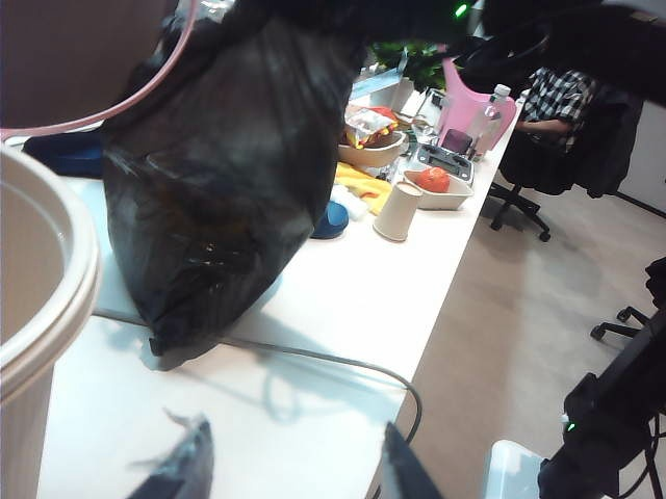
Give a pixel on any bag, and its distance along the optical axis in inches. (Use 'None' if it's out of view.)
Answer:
(230,186), 18 inches
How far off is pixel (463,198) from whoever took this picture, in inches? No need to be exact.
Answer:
44
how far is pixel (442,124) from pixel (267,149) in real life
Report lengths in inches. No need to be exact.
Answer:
41
